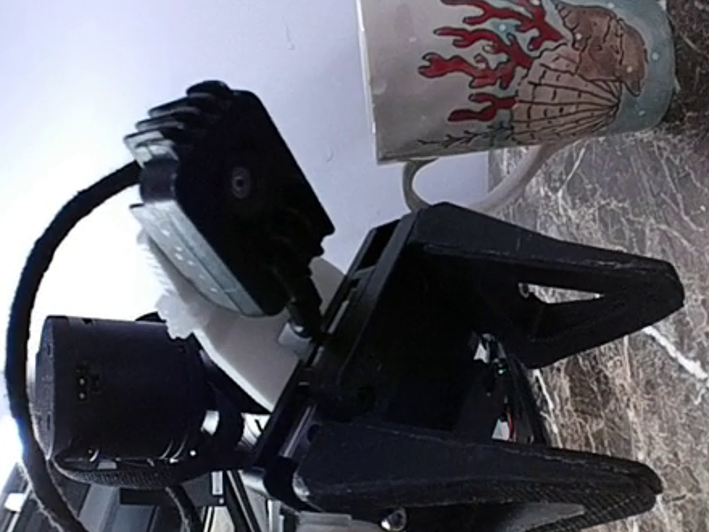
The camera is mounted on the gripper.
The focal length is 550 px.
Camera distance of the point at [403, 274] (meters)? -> 0.165 m
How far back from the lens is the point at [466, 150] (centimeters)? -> 23.9 cm
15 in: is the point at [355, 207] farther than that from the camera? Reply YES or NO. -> YES
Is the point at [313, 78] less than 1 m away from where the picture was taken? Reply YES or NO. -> YES
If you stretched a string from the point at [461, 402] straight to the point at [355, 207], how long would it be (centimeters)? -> 53.6 cm
